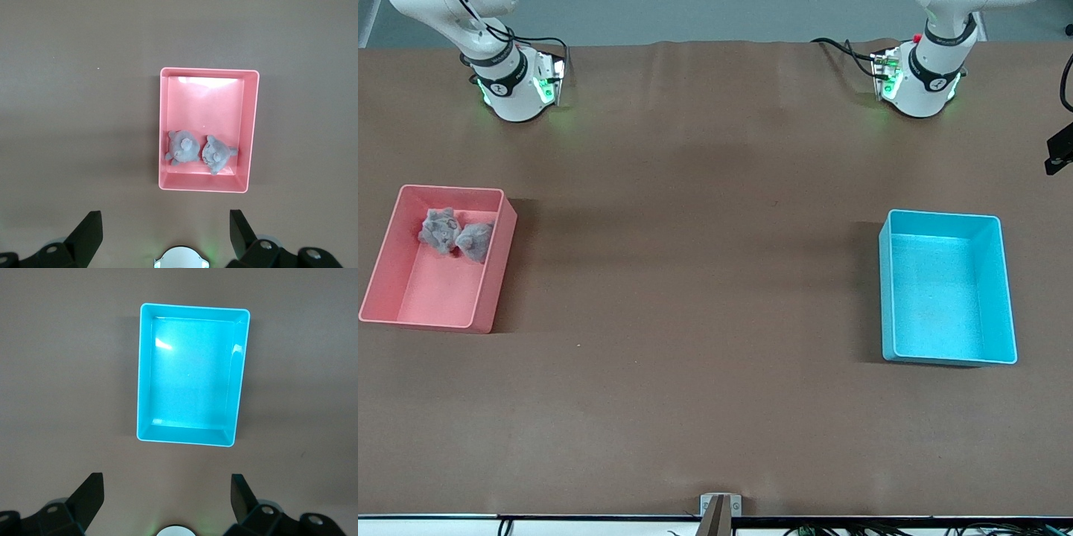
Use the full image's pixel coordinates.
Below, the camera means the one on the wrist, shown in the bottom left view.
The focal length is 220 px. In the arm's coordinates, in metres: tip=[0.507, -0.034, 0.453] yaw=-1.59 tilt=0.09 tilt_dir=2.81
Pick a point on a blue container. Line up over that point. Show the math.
Blue container: pixel (145, 374)
Going straight down, the gripper lands at: (181, 398)
Gap right in the image ≈ -0.090 m
Gap up in the image ≈ 0.070 m
Image right, in the arm's axes = (cos(yaw), sin(yaw)) = (cos(-1.59), sin(-1.59)) = (-0.019, -1.000)
Image up, in the arm's axes = (-sin(yaw), cos(yaw)) = (1.000, -0.019)
Move = gap right × image right + gap up × image up = -0.090 × (-0.019, -1.000) + 0.070 × (1.000, -0.019) = (0.072, 0.089) m
Goal = tip + move = (0.507, -0.034) + (0.072, 0.089) = (0.579, 0.055) m
Length of the move = √(0.072² + 0.089²) = 0.114 m
Lined up before moving (within 0.02 m)? 0.114 ≥ 0.02, so no
